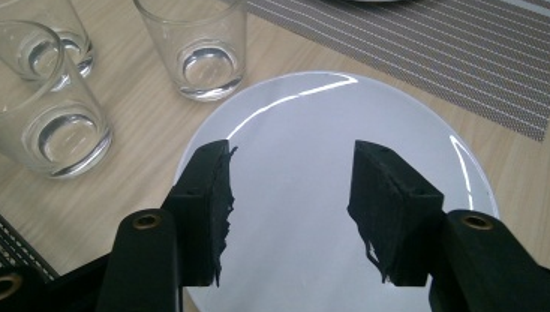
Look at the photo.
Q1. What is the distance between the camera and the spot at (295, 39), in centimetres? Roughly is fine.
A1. 30 centimetres

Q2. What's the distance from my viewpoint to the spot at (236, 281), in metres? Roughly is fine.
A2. 0.20 metres

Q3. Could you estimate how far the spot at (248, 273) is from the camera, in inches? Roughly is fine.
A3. 8 inches

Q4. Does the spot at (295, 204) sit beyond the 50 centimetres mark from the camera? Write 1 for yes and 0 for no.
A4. 0

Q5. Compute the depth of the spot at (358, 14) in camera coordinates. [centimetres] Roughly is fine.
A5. 32 centimetres

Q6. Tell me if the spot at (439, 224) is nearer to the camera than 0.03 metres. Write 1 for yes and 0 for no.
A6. 0

